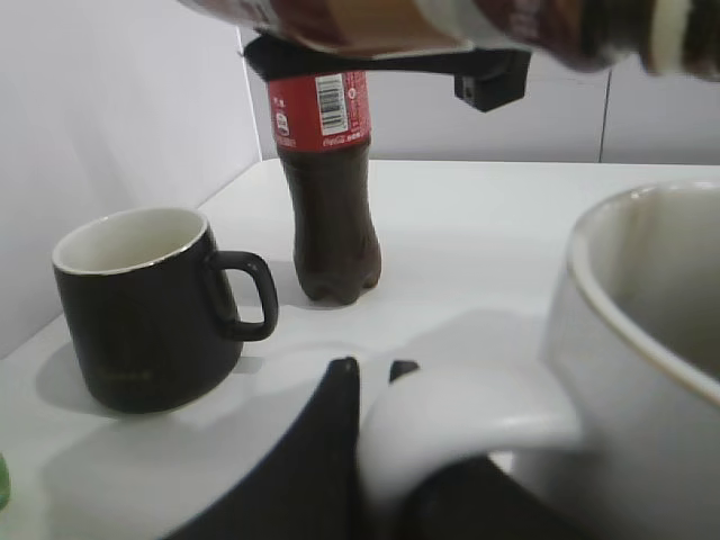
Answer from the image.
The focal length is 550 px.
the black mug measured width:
0.107 meters
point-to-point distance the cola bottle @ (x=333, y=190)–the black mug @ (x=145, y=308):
0.129 meters
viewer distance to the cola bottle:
0.341 meters
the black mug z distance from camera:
0.279 meters
